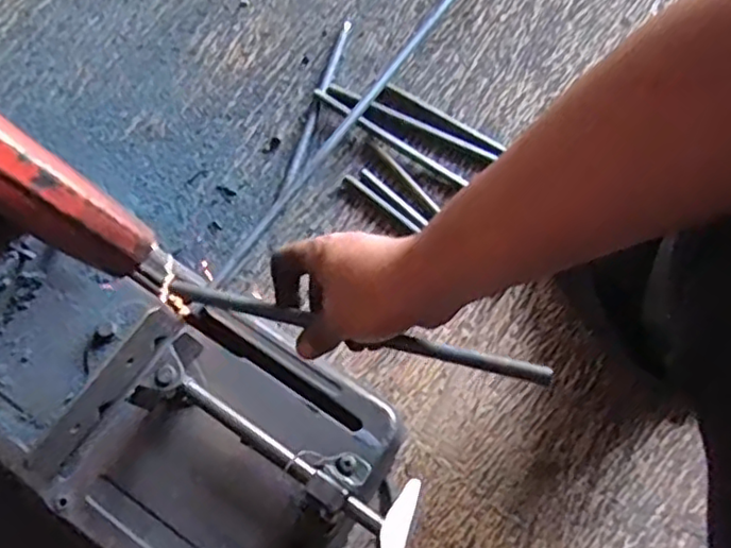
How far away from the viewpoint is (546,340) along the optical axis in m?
0.715

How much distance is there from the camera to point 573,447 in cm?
67.6

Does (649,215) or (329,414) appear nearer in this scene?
(649,215)

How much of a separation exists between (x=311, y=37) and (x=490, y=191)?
1.957 ft

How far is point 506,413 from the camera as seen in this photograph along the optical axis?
0.694 meters

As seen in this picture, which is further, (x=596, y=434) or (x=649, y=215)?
(x=596, y=434)

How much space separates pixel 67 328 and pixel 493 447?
17.62 inches

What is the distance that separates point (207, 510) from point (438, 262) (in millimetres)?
386

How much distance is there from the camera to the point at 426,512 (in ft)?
2.192

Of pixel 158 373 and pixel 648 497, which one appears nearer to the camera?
pixel 158 373

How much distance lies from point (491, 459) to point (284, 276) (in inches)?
13.48

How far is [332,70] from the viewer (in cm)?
83.2

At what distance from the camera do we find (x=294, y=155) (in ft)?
2.649

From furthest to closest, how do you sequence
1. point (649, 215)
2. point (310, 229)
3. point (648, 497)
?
point (310, 229), point (648, 497), point (649, 215)

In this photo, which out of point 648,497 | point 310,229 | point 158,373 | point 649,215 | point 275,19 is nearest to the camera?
point 649,215

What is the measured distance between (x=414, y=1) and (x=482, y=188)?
0.614 metres

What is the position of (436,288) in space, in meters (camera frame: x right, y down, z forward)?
(0.040, 0.008, 0.376)

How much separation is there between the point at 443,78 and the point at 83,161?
45.0 centimetres

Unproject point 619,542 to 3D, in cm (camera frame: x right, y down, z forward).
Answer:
(24.7, 26.0, 64.7)

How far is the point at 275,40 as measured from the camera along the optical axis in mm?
863

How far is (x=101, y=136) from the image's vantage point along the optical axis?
84.0 centimetres

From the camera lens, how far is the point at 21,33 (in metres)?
0.906

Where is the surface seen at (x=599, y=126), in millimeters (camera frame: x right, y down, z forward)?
(100, -62, 283)
